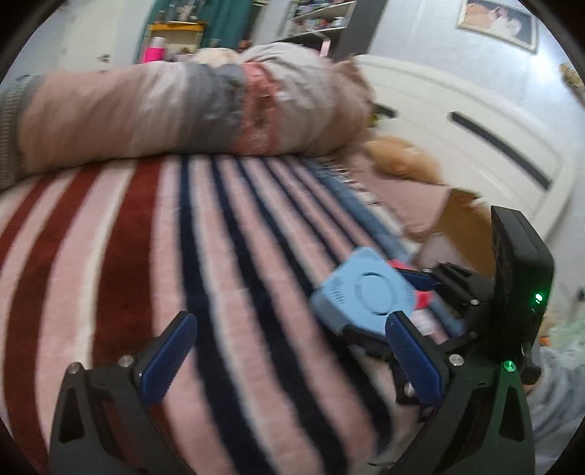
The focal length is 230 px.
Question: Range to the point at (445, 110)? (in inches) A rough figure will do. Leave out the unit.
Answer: 27

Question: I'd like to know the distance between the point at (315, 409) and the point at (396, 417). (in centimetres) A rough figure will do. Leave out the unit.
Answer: 10

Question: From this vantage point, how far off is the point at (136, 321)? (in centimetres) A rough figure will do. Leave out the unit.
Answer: 17

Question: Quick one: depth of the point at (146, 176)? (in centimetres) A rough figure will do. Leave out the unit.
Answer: 37

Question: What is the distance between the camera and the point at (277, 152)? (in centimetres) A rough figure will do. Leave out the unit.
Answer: 60

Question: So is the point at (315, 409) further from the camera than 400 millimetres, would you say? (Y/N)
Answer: N.

